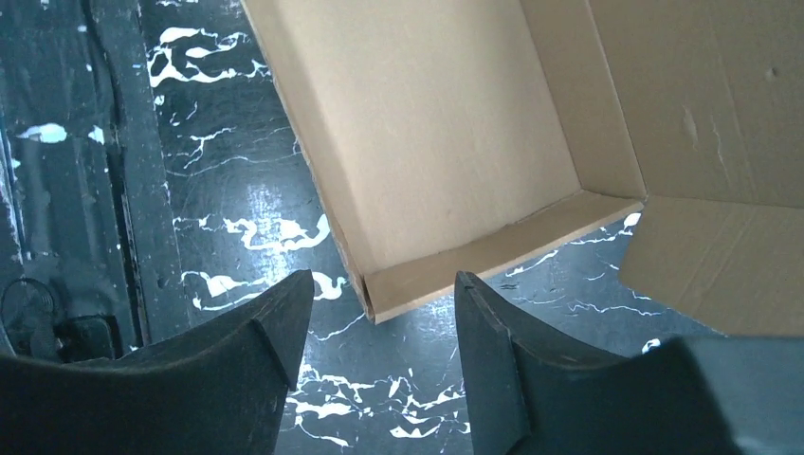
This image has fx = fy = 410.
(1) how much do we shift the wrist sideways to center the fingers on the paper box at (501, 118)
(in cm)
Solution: 8.3 cm right
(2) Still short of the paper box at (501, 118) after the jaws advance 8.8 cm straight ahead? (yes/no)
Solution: Yes
